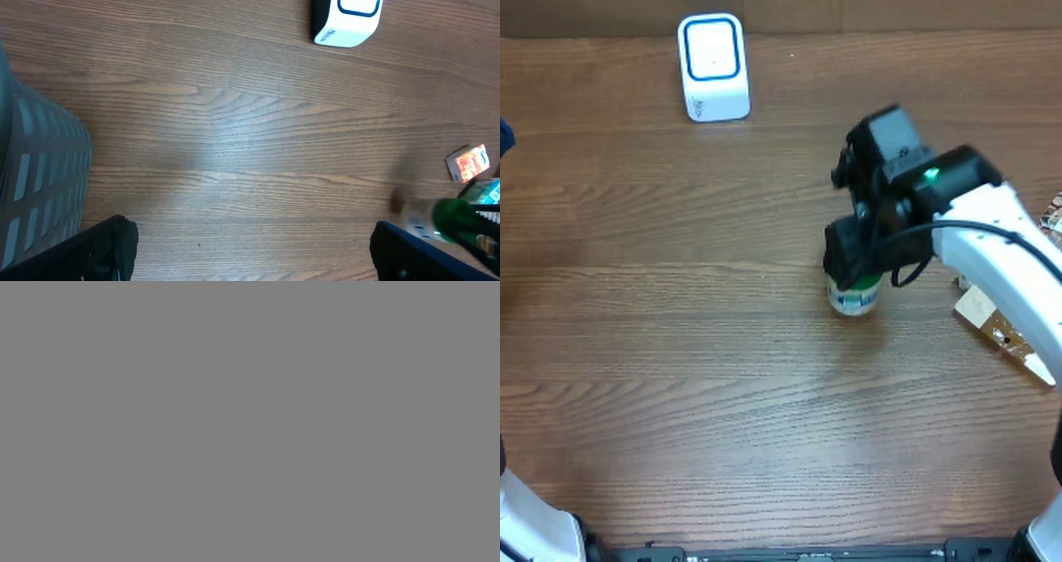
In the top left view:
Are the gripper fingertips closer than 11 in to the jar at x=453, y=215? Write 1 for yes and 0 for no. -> 0
